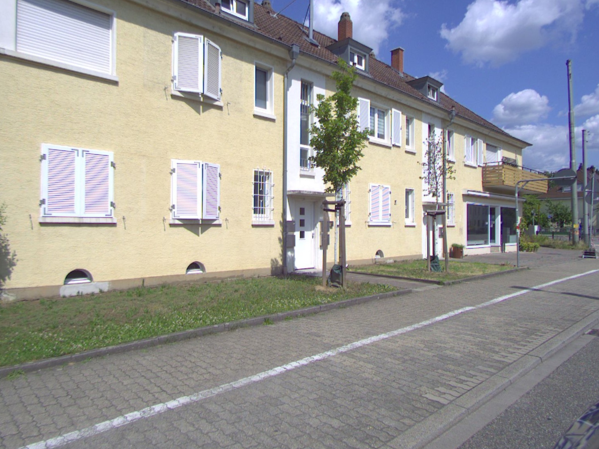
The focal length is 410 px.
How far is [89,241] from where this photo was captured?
7917 mm

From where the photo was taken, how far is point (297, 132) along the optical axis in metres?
12.2

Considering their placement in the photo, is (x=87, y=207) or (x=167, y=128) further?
(x=167, y=128)

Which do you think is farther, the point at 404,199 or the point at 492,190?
the point at 492,190

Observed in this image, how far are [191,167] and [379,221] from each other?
7.98 m

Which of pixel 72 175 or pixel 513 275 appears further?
pixel 513 275

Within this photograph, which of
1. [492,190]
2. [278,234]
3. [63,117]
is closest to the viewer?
[63,117]

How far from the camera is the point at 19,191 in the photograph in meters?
7.05

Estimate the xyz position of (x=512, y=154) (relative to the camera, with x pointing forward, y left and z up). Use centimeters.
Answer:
(2464, -1215, 387)

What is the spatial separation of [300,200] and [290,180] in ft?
2.75

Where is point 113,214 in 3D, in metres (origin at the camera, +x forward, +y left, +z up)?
(8.27, 3.91, 0.20)

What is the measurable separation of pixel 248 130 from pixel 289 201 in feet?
7.84

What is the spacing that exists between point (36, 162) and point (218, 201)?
414 cm

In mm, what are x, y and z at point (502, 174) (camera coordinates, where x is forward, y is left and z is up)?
(21354, -10055, 2431)

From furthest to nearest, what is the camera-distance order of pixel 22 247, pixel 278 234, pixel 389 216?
pixel 389 216 → pixel 278 234 → pixel 22 247

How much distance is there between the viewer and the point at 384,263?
14664 mm

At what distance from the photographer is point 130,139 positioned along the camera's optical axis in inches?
336

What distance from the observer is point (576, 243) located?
28.6 meters

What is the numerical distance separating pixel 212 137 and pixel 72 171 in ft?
11.4

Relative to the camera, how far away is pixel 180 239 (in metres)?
9.42

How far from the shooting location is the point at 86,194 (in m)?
7.85

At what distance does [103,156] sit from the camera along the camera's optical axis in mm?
8127

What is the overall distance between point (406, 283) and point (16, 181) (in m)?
8.63
